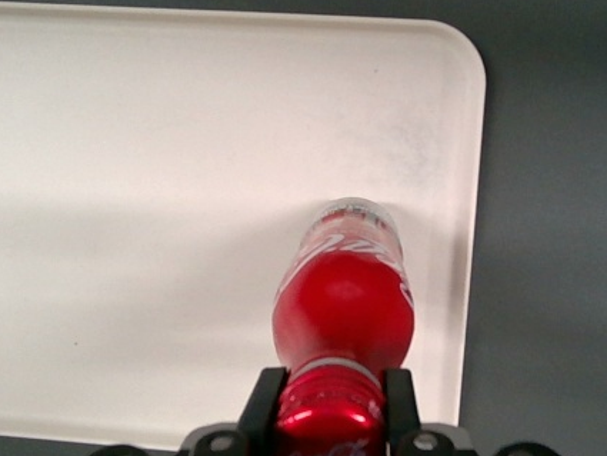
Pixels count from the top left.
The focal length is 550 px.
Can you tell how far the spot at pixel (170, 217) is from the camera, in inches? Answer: 13.6 in
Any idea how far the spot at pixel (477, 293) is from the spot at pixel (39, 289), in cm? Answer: 27.4 cm
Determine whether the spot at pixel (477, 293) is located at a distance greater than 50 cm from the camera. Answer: No
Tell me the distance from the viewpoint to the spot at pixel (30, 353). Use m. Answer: 0.374 m
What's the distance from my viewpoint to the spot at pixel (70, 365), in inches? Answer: 14.6 in
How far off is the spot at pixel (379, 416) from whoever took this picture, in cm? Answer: 12.1 cm
